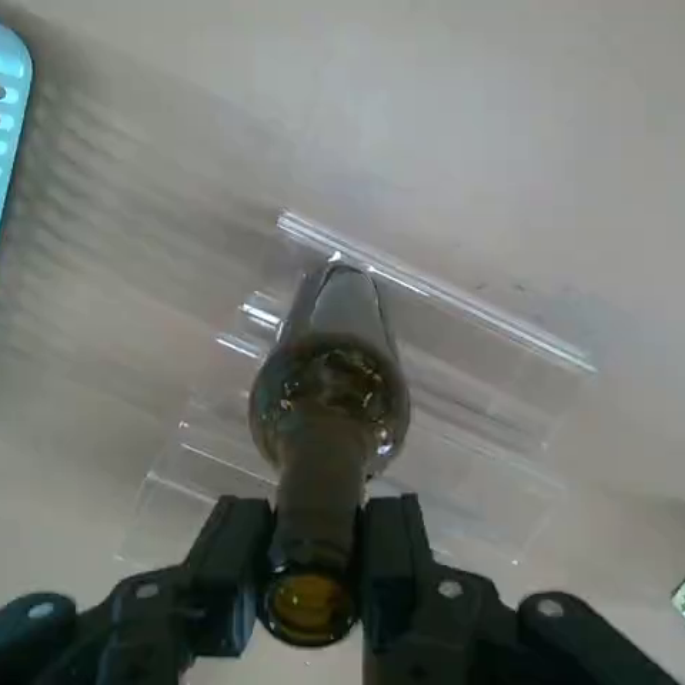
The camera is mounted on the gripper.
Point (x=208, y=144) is 0 mm above the work surface.
